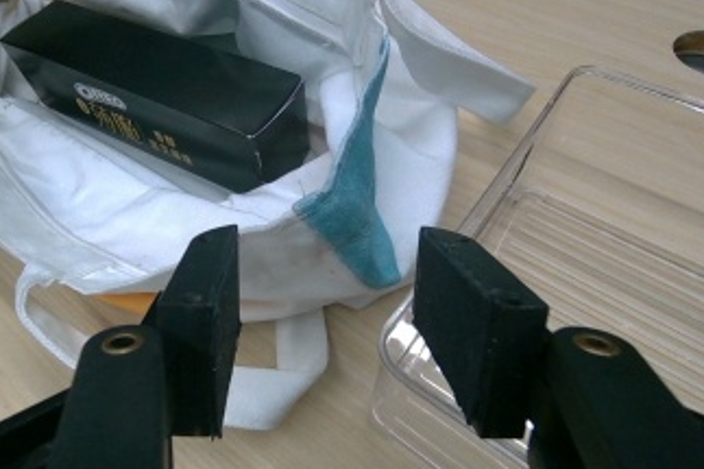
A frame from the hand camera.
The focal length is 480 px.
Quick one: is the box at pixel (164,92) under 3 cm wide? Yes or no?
no
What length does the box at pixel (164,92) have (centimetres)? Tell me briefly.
Maybe 19.6 cm.
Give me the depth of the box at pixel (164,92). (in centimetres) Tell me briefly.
23.8 cm.
